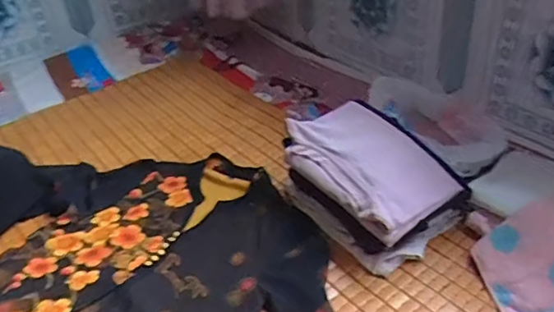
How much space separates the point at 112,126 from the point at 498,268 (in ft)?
3.095

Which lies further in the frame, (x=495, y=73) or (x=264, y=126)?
(x=264, y=126)

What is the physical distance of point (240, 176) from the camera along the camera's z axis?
1.057 metres

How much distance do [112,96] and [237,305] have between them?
2.776 ft

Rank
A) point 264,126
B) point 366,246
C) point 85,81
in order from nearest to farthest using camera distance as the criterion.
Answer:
point 366,246
point 264,126
point 85,81

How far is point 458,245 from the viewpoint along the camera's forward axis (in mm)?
856

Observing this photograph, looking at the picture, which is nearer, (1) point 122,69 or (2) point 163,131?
(2) point 163,131

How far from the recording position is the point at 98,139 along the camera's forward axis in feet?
4.033

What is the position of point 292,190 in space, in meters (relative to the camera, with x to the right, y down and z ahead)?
(0.030, 0.069, 0.993)

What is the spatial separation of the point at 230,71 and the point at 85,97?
42.2cm

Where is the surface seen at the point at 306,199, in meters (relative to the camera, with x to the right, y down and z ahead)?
(0.055, 0.083, 0.945)

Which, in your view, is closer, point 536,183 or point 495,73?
point 536,183

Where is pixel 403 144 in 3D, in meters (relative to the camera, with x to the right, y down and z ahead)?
(0.229, -0.021, 0.903)

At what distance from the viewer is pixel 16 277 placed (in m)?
0.882

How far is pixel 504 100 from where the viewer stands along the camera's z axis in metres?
1.010

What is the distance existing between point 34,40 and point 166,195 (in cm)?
82.2

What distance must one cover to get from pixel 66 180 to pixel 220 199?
330 millimetres

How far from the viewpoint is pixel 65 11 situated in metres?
1.554

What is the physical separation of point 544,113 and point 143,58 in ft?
3.800

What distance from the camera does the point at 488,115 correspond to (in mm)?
1047

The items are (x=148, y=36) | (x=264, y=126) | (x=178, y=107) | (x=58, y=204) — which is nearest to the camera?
(x=58, y=204)

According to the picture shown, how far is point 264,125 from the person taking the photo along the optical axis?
1.220 m

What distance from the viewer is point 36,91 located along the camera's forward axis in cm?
144.9
